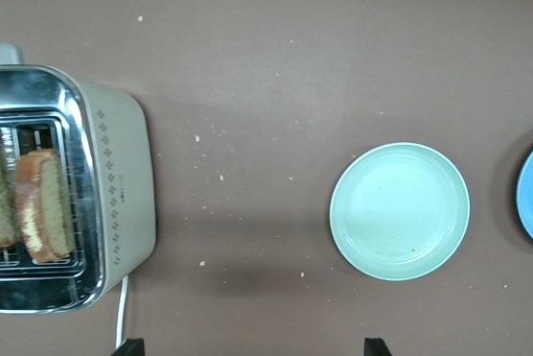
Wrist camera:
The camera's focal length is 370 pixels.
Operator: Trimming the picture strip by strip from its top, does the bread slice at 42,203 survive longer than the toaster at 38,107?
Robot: yes
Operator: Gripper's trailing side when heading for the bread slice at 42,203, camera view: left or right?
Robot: right
